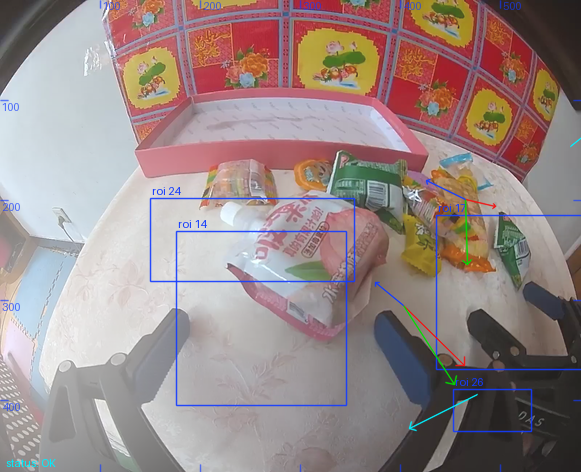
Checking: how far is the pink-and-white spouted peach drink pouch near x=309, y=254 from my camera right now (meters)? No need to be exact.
0.10
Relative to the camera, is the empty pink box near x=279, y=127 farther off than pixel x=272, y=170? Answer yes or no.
yes
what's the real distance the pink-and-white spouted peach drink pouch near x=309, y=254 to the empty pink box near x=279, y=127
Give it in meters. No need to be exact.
0.20
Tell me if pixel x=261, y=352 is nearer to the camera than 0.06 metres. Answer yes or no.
no
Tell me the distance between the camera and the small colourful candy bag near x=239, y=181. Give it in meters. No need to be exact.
0.15
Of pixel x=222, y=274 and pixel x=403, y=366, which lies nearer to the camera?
pixel x=403, y=366
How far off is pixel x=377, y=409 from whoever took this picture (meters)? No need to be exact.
0.08
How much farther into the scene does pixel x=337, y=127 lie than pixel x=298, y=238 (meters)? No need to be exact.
0.13
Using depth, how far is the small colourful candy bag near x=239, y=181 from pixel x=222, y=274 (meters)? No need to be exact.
0.07
